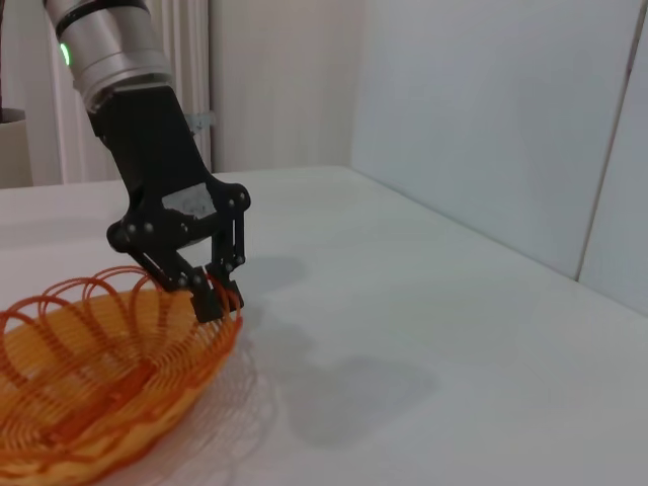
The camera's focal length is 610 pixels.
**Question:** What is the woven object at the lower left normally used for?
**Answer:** It is normally used for holding or carrying things such as fruit or bread.

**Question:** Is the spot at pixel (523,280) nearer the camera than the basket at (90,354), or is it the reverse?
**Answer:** basket at (90,354)

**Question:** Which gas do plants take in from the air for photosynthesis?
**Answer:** Plants take in carbon dioxide for photosynthesis.

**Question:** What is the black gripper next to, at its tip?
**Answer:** The tip of the black gripper is at the looped rim of the orange basket.

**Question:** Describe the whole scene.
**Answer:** A robot arm with a black gripper reaches down to the rim of an orange woven basket on a white surface. Pale panels stand along the right side, and a light curtain hangs in the background. A small green light glows on the arm.

